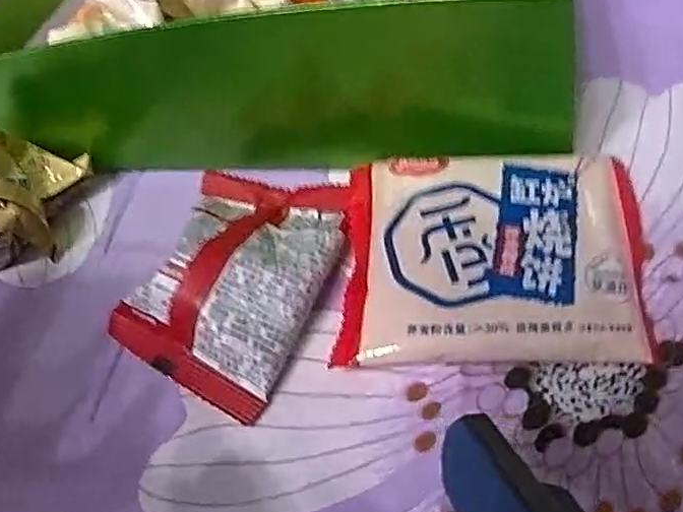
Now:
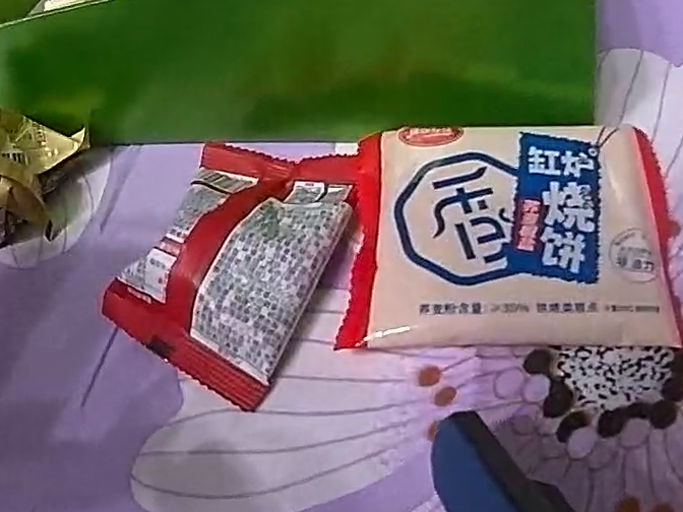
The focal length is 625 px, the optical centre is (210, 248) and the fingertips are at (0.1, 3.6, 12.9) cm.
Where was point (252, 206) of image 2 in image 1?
[250, 232]
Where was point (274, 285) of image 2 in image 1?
[272, 308]
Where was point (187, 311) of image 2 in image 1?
[190, 331]
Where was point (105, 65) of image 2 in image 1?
[107, 94]
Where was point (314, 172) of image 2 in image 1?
[309, 200]
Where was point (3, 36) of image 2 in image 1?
[9, 65]
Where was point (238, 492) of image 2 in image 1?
[240, 500]
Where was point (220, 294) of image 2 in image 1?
[221, 316]
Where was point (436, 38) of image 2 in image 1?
[425, 73]
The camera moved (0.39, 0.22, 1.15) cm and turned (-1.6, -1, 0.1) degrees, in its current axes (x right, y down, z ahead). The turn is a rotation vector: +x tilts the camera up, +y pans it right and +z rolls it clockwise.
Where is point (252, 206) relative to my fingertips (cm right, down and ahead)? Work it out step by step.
Same point in image 1: (250, 232)
Lens distortion: small
Corrected for the turn = (250, 232) rotated by (1.6, 1, -0.1) degrees = (261, 214)
Shift in x = 261 − 252 = 9 px, too small to triangulate
Depth ≈ 18.7 cm
Right of the camera = (x − centre x) × depth ÷ focal length = (252 − 210) × 18.7 ÷ 625 = 1.3 cm
Down from the camera = (y − centre y) × depth ÷ focal length = (206 − 248) × 18.7 ÷ 625 = -1.3 cm
From the fingertips = (right, down, depth) − fingertips = (1.3, -1.3, 18.7) − (0.1, 3.6, 12.9) = (1.2, -4.9, 5.8) cm
If I closed now, would that point be between the fingertips? no
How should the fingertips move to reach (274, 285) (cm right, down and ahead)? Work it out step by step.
Same point in image 1: (272, 308)
Lens distortion: small
Corrected for the turn = (272, 308) rotated by (1.6, 1, -0.1) degrees = (283, 290)
Shift in x = 283 − 274 = 9 px, too small to triangulate
Depth ≈ 17.0 cm
Right of the camera = (x − centre x) × depth ÷ focal length = (274 − 210) × 17.0 ÷ 625 = 1.7 cm
Down from the camera = (y − centre y) × depth ÷ focal length = (285 − 248) × 17.0 ÷ 625 = 1.0 cm
From the fingertips = (right, down, depth) − fingertips = (1.7, 1.0, 17.0) − (0.1, 3.6, 12.9) = (1.6, -2.6, 4.1) cm
If I closed now, would that point be between the fingertips? no
